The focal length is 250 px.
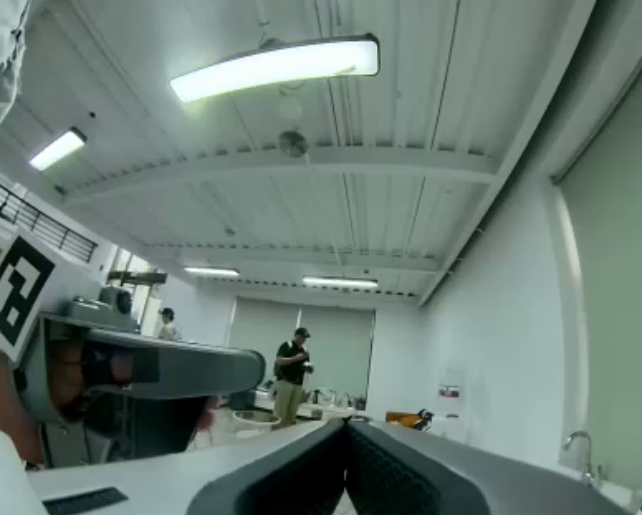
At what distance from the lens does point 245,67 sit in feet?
3.788

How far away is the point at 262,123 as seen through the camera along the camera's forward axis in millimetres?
1889

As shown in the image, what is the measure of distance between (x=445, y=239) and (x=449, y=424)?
214.0 cm

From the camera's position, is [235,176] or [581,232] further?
[235,176]

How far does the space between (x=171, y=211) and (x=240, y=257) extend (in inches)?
50.98

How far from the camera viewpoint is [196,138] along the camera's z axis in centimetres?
209.3

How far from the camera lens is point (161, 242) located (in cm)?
453.3

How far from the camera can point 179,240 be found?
435.4 cm

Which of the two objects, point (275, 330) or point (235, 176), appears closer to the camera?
point (235, 176)

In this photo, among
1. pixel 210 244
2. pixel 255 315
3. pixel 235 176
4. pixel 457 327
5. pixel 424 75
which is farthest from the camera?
pixel 255 315

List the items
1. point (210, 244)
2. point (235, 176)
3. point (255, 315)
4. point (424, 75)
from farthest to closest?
point (255, 315) > point (210, 244) > point (235, 176) > point (424, 75)

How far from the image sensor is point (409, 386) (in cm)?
400.4

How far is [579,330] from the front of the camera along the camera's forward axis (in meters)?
0.865

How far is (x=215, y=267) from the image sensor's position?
4491mm

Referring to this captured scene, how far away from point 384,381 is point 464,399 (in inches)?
98.46

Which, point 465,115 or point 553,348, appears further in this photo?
point 465,115

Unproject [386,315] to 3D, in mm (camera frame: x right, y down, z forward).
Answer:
(1273, 1128, 4636)

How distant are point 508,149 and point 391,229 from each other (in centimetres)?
169.1

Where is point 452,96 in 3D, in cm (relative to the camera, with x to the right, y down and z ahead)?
(82.4, -108.5, 137.1)

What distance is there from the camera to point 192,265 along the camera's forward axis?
4.570 m

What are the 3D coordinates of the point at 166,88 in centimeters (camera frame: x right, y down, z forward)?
(-120.1, -130.6, 161.8)

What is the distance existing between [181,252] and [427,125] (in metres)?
4.500

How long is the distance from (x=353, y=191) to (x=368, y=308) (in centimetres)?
290.1
